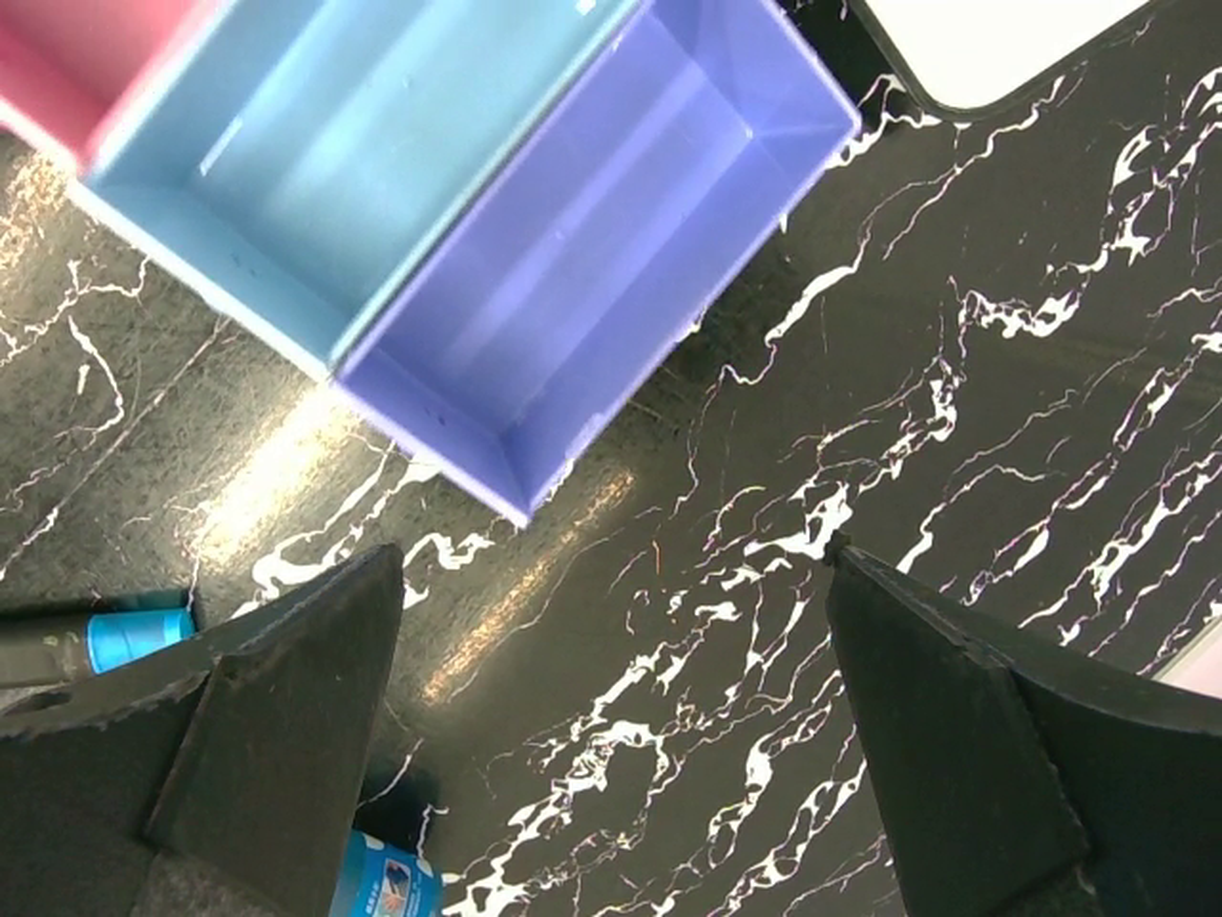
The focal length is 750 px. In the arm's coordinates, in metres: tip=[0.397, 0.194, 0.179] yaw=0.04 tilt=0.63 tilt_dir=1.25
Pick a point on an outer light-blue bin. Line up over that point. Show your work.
Outer light-blue bin: pixel (325, 134)
Spot straight below the gripper: (513, 404)
Offset right in the image: about -0.061 m
Offset up in the image: about 0.100 m
Image right, in the arm's axes = (cos(yaw), sin(yaw)) = (cos(0.04), sin(0.04)) = (0.999, 0.040)
Image up, in the arm's axes = (-sin(yaw), cos(yaw)) = (-0.040, 0.999)
Move = offset right * image right + offset up * image up = -0.061 * (0.999, 0.040) + 0.100 * (-0.040, 0.999) = (-0.065, 0.097) m
Goal = tip + move = (0.397, 0.194) + (-0.065, 0.097) = (0.332, 0.291) m
Length of the move = sqrt((-0.065)^2 + 0.097^2) = 0.117 m
Lined up before the move (within 0.02 m)? 0.117 >= 0.02, so no
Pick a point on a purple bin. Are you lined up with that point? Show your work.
Purple bin: pixel (701, 125)
Spot straight below the gripper: (513, 404)
Offset right in the image: about 0.075 m
Offset up in the image: about 0.105 m
Image right, in the arm's axes = (cos(yaw), sin(yaw)) = (cos(0.04), sin(0.04)) = (0.999, 0.040)
Image up, in the arm's axes = (-sin(yaw), cos(yaw)) = (-0.040, 0.999)
Move = offset right * image right + offset up * image up = 0.075 * (0.999, 0.040) + 0.105 * (-0.040, 0.999) = (0.071, 0.108) m
Goal = tip + move = (0.397, 0.194) + (0.071, 0.108) = (0.468, 0.302) m
Length of the move = sqrt(0.071^2 + 0.108^2) = 0.129 m
Lined up (within 0.02 m)? 0.129 >= 0.02, so no
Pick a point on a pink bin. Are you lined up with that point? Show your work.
Pink bin: pixel (79, 58)
Spot straight below the gripper: (513, 404)
Offset right in the image: about -0.131 m
Offset up in the image: about 0.119 m
Image right, in the arm's axes = (cos(yaw), sin(yaw)) = (cos(0.04), sin(0.04)) = (0.999, 0.040)
Image up, in the arm's axes = (-sin(yaw), cos(yaw)) = (-0.040, 0.999)
Move = offset right * image right + offset up * image up = -0.131 * (0.999, 0.040) + 0.119 * (-0.040, 0.999) = (-0.136, 0.114) m
Goal = tip + move = (0.397, 0.194) + (-0.136, 0.114) = (0.261, 0.308) m
Length of the move = sqrt((-0.136)^2 + 0.114^2) = 0.177 m
Lined up (within 0.02 m)? 0.177 >= 0.02, so no
